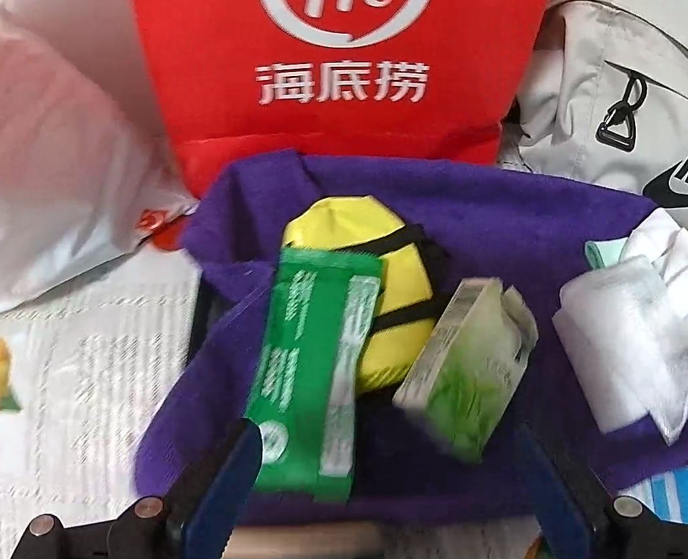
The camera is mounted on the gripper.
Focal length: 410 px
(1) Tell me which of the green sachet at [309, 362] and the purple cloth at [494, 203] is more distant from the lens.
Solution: The purple cloth.
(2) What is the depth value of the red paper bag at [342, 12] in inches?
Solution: 7.0 in.
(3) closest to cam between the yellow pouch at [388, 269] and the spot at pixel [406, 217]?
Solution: The yellow pouch at [388, 269].
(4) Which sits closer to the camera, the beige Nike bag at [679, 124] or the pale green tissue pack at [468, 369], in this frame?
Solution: The pale green tissue pack.
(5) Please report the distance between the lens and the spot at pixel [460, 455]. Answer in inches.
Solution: 6.6 in.
